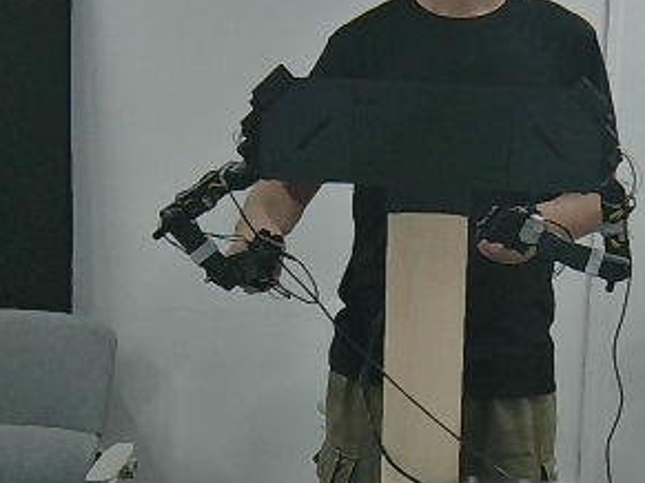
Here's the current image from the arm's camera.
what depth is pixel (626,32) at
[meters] I'd say 2.540 meters.
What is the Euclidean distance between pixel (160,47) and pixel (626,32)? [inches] The distance is about 44.0 inches.
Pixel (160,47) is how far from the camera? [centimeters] 252.8 centimeters from the camera.
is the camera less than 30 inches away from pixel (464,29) No.
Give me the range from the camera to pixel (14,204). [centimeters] Close to 242.7 centimeters.
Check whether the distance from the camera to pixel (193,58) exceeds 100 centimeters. Yes.
